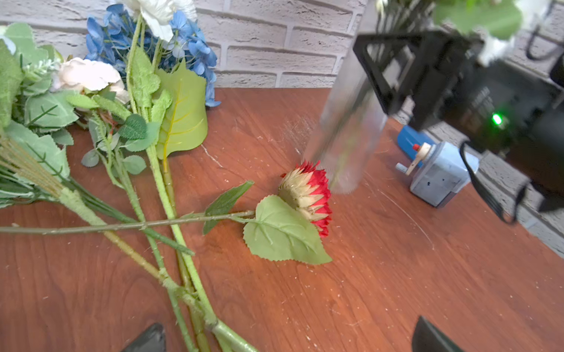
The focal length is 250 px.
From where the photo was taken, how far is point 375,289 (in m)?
0.272

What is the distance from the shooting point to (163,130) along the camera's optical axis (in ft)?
0.984

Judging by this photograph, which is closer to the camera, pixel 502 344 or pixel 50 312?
pixel 50 312

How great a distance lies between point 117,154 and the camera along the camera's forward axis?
0.267m

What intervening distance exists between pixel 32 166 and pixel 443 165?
48.5cm

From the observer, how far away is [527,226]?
0.478m

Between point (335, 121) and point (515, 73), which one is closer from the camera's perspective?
point (515, 73)

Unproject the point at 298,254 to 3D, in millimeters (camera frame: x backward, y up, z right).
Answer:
(-256, -77, 18)

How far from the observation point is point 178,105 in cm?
31.5

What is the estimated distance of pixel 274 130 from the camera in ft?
1.466

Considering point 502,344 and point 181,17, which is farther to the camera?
point 181,17

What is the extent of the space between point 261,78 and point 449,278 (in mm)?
492

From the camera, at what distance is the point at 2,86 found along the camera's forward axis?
217 mm

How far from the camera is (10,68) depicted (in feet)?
0.729

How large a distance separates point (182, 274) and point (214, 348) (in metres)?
0.065

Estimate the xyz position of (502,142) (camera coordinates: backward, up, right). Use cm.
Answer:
(-19.6, 2.5, 17.8)

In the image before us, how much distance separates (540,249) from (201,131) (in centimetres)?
57.4

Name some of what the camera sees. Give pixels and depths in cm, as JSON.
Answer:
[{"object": "small red bloom", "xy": [306, 193], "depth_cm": 26.9}]
